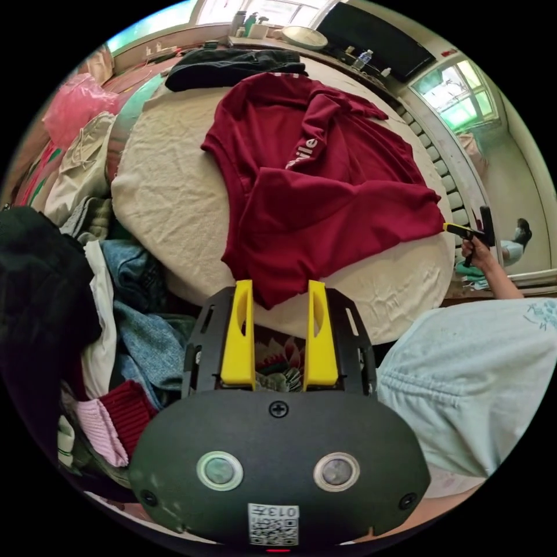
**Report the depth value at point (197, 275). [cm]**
18.0

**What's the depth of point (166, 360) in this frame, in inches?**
5.3

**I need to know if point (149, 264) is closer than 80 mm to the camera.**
No

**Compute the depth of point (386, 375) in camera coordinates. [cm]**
23.6

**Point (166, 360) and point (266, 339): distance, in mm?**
176

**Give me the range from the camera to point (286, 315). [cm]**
22.1

